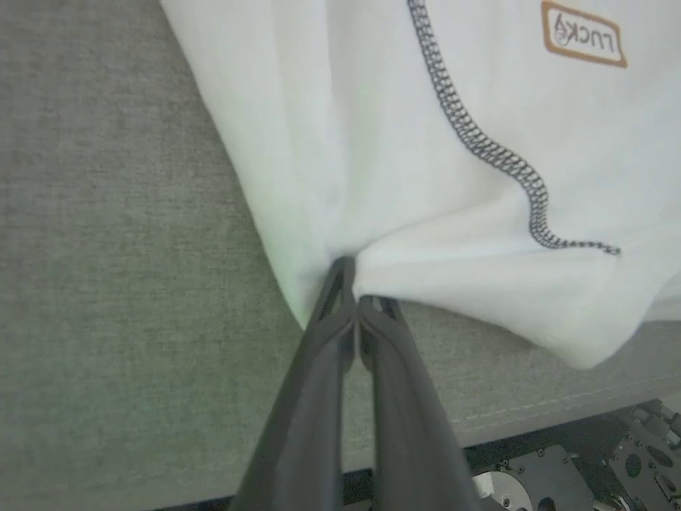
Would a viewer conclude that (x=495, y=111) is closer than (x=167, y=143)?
No

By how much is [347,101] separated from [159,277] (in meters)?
0.07

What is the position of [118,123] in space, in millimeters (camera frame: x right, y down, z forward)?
(-57, -34, 88)

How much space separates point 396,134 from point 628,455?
48.7 cm

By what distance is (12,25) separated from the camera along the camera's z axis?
82mm

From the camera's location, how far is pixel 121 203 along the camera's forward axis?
8.8 cm

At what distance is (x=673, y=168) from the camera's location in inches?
5.74

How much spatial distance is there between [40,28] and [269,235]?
0.08 metres

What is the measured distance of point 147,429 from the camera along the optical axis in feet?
0.33

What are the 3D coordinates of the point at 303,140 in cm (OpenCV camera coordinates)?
(-1.1, -3.4, 10.3)

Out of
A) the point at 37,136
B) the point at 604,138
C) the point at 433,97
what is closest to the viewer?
the point at 37,136

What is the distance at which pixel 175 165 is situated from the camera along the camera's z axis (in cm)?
9.2

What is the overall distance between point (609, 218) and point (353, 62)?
119 mm

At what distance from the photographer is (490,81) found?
4.73 inches

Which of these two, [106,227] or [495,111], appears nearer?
[106,227]

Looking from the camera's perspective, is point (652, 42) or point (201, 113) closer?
point (201, 113)

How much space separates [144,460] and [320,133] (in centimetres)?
11.0

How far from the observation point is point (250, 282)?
105 mm

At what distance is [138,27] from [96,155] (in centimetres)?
3.7

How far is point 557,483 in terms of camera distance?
37.3 centimetres

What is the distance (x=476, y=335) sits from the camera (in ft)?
0.45

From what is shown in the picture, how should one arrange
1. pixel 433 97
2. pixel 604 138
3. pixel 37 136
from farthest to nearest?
pixel 604 138 → pixel 433 97 → pixel 37 136

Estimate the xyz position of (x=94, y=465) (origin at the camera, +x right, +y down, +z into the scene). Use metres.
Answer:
(-0.069, 0.059, 0.097)
